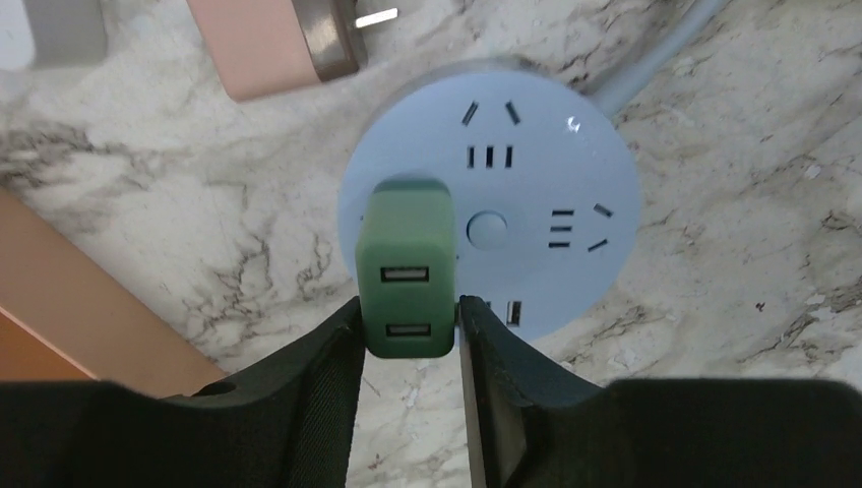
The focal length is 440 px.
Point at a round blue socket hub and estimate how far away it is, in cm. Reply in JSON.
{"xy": [486, 129], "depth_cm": 14.2}
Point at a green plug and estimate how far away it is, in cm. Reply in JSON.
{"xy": [405, 246], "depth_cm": 11.1}
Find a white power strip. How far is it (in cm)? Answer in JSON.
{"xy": [52, 29], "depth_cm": 13.5}
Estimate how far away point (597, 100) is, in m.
0.15
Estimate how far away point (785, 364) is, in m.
0.22
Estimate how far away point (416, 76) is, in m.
0.16
